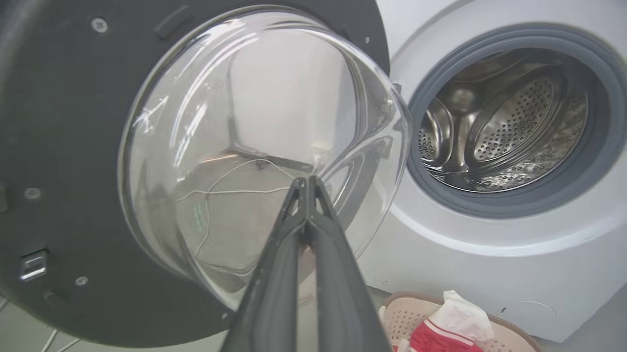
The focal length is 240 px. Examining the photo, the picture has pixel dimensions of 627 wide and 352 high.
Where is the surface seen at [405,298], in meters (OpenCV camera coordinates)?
(0.198, 0.273, 0.500)

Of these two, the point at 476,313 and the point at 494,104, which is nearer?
the point at 476,313

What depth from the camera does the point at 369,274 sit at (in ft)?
2.062

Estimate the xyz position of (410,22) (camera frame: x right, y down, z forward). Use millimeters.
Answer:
(157, -234, 376)

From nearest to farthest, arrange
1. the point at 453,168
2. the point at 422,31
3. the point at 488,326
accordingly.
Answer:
the point at 422,31, the point at 488,326, the point at 453,168

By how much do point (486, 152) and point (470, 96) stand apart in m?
0.197

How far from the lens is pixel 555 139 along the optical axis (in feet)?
2.124

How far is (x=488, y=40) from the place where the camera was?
366 millimetres

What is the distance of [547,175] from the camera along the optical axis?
1.472 feet

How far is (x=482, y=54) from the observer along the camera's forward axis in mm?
376

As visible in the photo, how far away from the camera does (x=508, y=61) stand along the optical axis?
654 mm

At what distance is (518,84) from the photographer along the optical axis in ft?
2.223

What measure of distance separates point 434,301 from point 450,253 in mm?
107

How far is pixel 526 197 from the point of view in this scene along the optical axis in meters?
0.453

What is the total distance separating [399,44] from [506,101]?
540mm

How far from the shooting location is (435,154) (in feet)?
2.721

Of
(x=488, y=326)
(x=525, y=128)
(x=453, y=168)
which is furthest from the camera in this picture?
(x=453, y=168)

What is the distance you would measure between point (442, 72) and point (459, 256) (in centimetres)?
38.7

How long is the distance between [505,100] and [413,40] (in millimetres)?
516

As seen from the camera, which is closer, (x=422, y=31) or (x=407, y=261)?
(x=422, y=31)

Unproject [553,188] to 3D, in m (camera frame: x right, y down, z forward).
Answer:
(0.449, 0.037, 0.426)

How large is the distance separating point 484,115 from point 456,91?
0.118 metres
